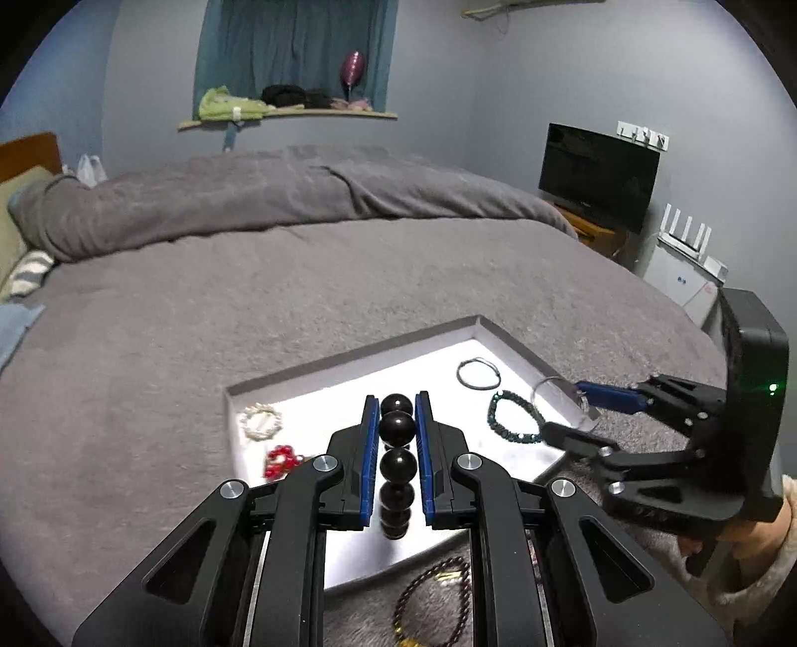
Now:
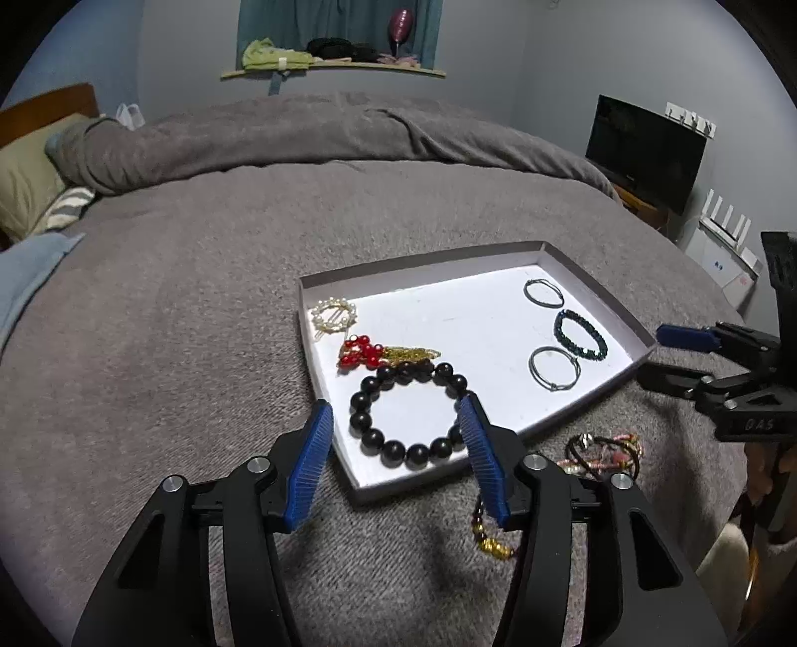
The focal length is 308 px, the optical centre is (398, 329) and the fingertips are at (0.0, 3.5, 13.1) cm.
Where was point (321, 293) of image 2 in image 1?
[247, 399]
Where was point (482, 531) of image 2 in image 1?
[400, 633]
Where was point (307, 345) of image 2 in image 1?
[232, 462]
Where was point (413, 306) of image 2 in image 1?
[340, 404]
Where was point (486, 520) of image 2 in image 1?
[404, 622]
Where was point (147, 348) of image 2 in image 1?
[104, 448]
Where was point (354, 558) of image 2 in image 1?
out of view
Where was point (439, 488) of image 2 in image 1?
[359, 595]
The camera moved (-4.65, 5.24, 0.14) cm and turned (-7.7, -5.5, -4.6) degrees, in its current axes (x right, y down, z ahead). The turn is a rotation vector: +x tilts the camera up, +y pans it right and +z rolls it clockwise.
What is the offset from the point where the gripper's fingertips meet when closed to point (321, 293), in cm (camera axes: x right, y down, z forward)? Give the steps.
Match in image 1: (247, 399)
Lens distortion: too large to triangulate
Depth: about 27.2 cm
Right of the camera: about -7.1 cm
Down from the camera: about -3.3 cm
Offset = (right, down, depth) - fingertips = (-7.1, -3.3, 27.2) - (0.0, 3.5, 13.1) = (-7.1, -6.8, 14.1) cm
Is that point where the fingertips would close? no
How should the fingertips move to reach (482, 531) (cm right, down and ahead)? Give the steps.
Match in image 1: (400, 633)
Lens distortion: too large to triangulate
Depth: about 13.9 cm
Right of the camera: about 4.6 cm
Down from the camera: about 11.3 cm
Offset = (right, down, depth) - fingertips = (4.6, 11.3, 13.9) - (0.0, 3.5, 13.1) = (4.6, 7.8, 0.8) cm
Is that point where the fingertips would close? no
